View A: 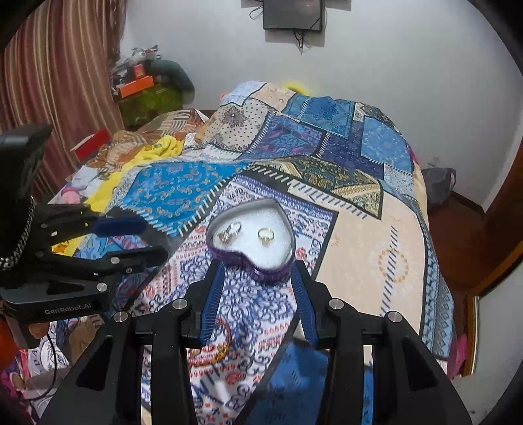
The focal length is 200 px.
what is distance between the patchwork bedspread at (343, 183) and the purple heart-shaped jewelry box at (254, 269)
Between the patchwork bedspread at (343, 183) and the purple heart-shaped jewelry box at (254, 269), the distance is 8.6 inches.

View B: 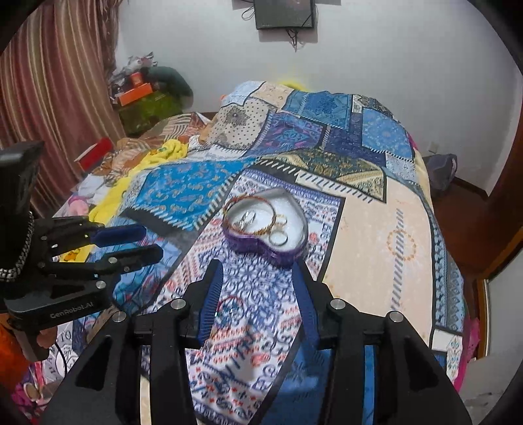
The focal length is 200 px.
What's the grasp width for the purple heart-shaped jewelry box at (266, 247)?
In reality, the purple heart-shaped jewelry box at (266, 247) is 4.1 inches wide.

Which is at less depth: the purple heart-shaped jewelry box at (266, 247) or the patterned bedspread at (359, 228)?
Of the purple heart-shaped jewelry box at (266, 247) and the patterned bedspread at (359, 228), the lower depth value goes to the purple heart-shaped jewelry box.

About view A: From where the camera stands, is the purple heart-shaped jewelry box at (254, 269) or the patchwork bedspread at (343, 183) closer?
The purple heart-shaped jewelry box at (254, 269) and the patchwork bedspread at (343, 183) differ in depth, and the closer of them is the purple heart-shaped jewelry box.

